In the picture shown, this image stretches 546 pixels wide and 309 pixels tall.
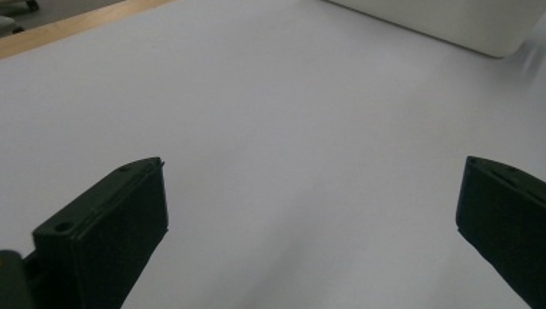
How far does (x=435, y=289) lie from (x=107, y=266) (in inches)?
6.47

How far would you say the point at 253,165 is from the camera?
221mm

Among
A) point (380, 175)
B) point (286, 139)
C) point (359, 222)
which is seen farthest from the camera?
point (286, 139)

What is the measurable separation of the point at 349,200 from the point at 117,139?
175mm

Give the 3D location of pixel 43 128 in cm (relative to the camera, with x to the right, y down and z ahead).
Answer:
(-17.7, -2.0, 24.1)

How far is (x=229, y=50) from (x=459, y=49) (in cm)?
25.6

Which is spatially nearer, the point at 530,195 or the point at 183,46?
the point at 530,195

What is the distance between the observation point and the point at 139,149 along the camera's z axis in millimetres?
228

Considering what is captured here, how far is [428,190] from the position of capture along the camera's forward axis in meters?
0.21

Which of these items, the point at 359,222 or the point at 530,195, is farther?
the point at 359,222

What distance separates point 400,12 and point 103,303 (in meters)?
0.40

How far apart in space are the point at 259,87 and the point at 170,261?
16.8cm

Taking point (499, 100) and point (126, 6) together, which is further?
point (126, 6)

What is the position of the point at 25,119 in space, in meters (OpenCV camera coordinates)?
(-0.196, -0.028, 0.247)

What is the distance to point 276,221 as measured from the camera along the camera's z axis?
191 mm

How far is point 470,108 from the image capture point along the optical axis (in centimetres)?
27.1

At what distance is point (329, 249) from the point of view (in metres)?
0.18

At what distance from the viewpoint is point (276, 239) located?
183mm

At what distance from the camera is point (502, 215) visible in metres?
0.07

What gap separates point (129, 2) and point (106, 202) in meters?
0.48

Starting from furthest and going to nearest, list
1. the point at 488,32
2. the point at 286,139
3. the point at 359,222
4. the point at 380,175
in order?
1. the point at 488,32
2. the point at 286,139
3. the point at 380,175
4. the point at 359,222

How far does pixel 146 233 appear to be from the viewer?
3.16 inches

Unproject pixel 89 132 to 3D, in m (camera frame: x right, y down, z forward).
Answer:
(-0.141, -0.017, 0.239)
